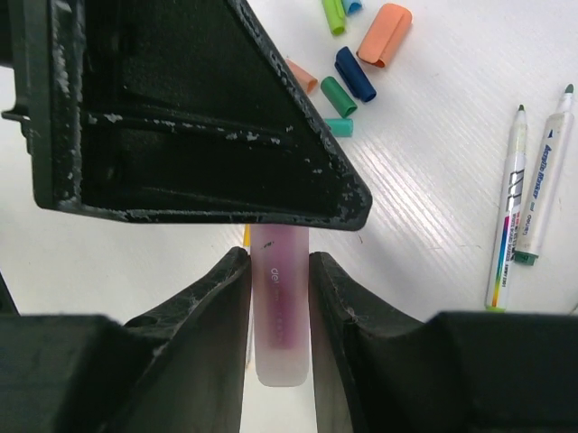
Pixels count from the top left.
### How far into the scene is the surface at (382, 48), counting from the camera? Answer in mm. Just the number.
233

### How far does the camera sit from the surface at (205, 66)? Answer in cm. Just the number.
8.4

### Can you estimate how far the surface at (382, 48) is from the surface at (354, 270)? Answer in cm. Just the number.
15.0

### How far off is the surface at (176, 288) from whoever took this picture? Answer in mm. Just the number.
286

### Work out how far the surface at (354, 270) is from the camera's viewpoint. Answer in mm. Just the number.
244

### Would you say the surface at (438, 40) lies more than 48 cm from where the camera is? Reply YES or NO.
NO

